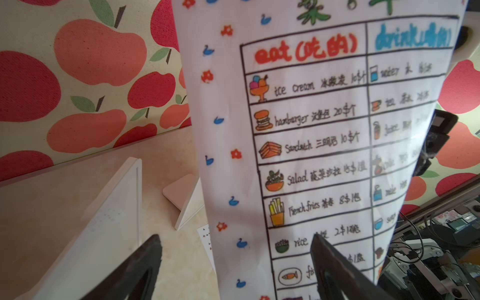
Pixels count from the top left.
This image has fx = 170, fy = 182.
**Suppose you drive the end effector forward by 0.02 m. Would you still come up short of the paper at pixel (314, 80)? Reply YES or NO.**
YES.

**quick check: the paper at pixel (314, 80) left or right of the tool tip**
Right, that's it.

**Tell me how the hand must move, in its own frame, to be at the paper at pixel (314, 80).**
Move the gripper 0.045 m right, 0.076 m up and 0.042 m forward.

